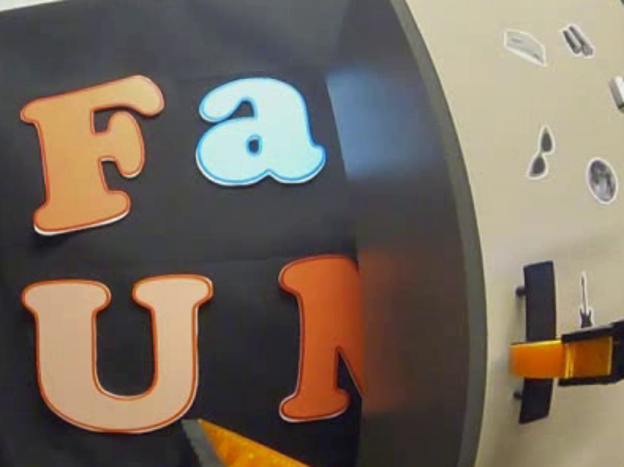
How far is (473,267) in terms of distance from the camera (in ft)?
1.340

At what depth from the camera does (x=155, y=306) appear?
75.5 cm

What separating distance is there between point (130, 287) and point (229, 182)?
255mm

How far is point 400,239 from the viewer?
542 mm

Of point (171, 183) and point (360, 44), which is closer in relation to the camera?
point (360, 44)

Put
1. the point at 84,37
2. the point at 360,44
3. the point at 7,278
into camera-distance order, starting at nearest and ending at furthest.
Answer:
the point at 360,44
the point at 7,278
the point at 84,37

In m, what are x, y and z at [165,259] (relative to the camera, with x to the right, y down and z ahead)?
(-0.232, 0.048, 0.775)

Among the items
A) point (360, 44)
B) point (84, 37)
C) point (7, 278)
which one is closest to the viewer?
point (360, 44)

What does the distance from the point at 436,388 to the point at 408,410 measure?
82 millimetres

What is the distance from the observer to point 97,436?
0.716 meters

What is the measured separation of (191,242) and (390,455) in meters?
0.480

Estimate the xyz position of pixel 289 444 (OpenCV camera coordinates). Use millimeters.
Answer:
(-2, 377, 762)

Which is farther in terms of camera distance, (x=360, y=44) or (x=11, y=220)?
(x=11, y=220)

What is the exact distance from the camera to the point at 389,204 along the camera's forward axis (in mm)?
567

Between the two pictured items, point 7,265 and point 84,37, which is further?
point 84,37

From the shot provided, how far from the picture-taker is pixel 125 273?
76.1cm

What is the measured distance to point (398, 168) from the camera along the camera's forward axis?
20.57 inches

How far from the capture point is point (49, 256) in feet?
2.459

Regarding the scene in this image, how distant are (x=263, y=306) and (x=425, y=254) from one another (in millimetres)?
370

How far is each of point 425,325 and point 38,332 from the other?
60.8cm

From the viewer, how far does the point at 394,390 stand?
55.4 centimetres

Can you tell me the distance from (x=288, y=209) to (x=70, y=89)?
1.595 ft

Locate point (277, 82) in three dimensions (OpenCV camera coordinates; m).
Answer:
(-0.049, -0.307, 0.897)
